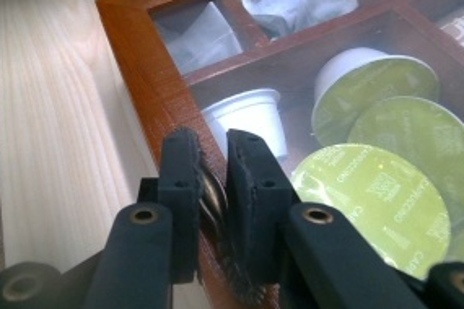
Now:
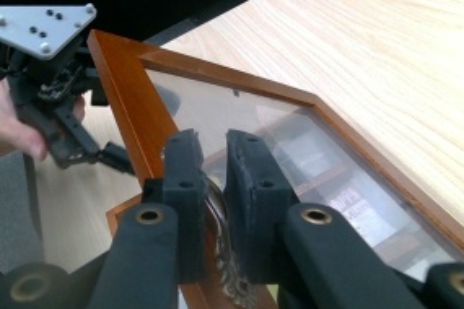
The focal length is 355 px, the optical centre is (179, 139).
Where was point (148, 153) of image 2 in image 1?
moved
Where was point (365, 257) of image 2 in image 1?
on the gripper
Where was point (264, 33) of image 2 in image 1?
out of view
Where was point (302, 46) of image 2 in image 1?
out of view
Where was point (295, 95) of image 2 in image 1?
out of view
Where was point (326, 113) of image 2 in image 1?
out of view
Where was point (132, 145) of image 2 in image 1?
moved
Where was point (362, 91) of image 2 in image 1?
out of view
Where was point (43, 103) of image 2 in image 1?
out of view
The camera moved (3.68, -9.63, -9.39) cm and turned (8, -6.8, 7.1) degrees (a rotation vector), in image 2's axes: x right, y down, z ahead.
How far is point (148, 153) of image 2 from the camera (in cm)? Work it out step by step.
Same point in image 1: it moved, so can't triangulate
Depth ~ 13.6 cm
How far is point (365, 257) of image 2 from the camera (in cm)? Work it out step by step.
Same point in image 1: it moves with the camera, so can't triangulate
Depth ~ 6.0 cm
